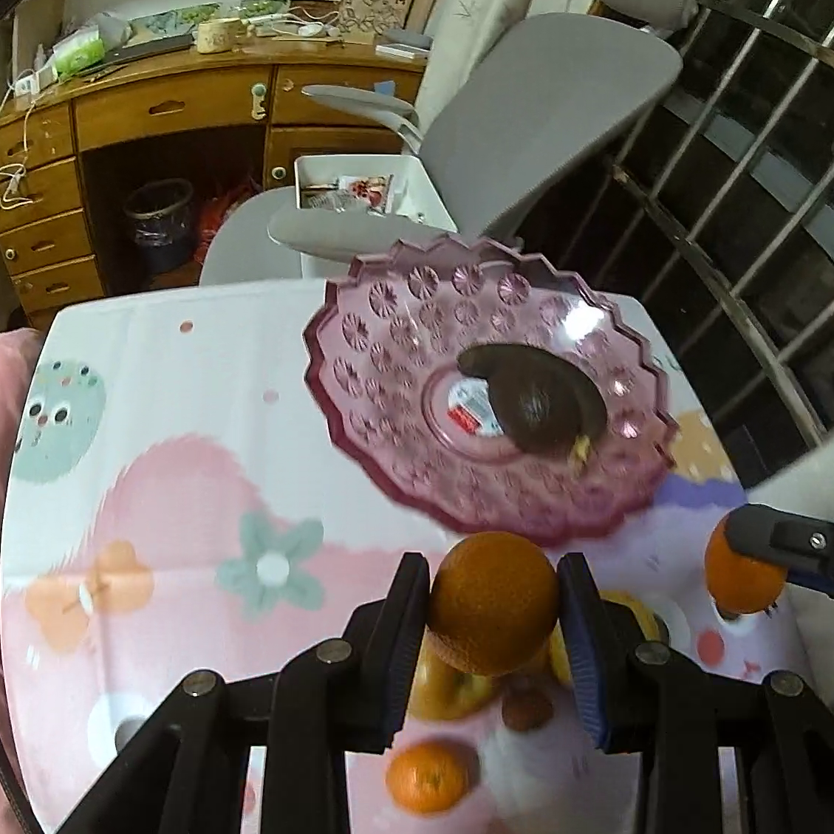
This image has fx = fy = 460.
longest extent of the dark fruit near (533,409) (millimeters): 121
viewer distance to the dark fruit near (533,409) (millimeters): 318
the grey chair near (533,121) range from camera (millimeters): 495
